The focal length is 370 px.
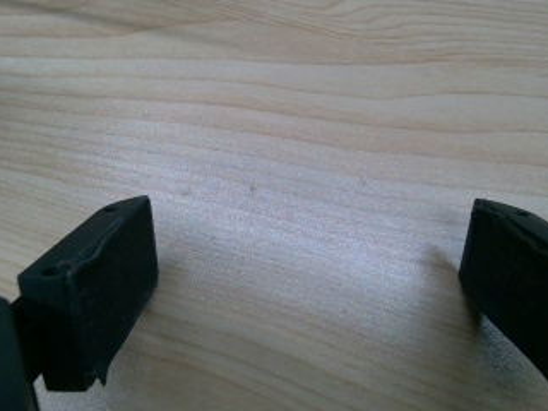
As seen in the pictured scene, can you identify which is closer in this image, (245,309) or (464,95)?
(245,309)

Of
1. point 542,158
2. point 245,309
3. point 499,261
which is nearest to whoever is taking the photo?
point 499,261

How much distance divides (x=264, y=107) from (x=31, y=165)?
0.076 metres

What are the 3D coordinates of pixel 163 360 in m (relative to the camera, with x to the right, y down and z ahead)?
(-0.027, 0.038, 0.091)

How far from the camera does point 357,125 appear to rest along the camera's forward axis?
123 millimetres

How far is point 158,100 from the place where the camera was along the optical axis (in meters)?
0.128

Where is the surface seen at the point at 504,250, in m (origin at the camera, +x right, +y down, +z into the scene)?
(0.047, 0.009, 0.075)

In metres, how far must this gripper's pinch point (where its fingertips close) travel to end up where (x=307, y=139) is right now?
0.029

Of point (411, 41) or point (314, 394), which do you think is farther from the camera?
point (411, 41)

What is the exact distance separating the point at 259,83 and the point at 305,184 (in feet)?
0.144

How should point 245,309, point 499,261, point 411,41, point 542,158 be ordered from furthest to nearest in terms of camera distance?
point 411,41, point 542,158, point 245,309, point 499,261

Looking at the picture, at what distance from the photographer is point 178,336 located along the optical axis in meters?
0.093

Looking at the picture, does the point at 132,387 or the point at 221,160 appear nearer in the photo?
the point at 132,387

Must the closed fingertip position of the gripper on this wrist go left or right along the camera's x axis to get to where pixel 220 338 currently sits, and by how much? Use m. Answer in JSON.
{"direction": "left", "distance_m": 0.023}

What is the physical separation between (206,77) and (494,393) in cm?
12.6

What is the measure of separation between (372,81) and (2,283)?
0.130 m

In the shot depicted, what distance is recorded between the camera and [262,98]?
128 millimetres

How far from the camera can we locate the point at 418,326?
9.4cm

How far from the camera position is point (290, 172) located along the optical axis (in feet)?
0.377

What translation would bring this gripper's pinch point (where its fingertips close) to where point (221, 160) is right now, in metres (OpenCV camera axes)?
(-0.026, -0.021, 0.005)

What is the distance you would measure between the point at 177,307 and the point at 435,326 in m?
0.066

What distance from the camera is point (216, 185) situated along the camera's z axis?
0.113m

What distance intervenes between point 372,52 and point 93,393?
0.139 meters

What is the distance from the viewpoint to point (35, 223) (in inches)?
4.23

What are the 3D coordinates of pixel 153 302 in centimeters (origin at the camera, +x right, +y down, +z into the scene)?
(-3.1, 2.5, 9.7)

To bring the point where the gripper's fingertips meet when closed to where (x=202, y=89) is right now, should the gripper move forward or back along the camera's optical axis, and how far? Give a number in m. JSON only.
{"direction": "forward", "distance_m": 0.018}

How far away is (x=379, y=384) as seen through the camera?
8.8cm
